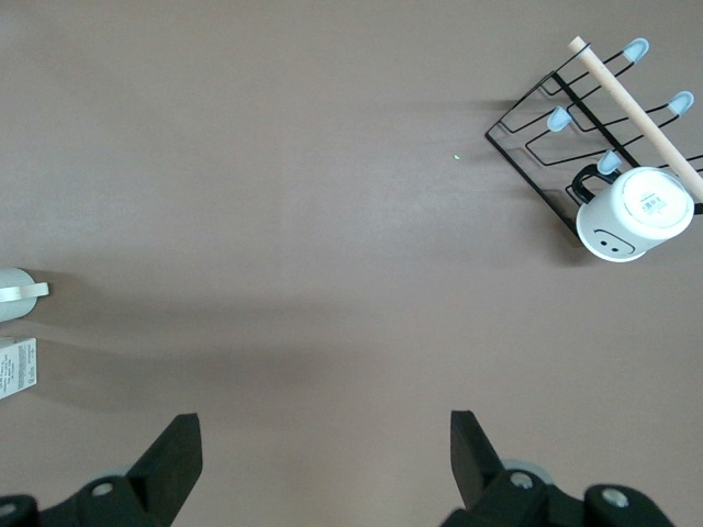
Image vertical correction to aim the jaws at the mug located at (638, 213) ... up
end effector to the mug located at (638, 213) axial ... 29.9 centimeters
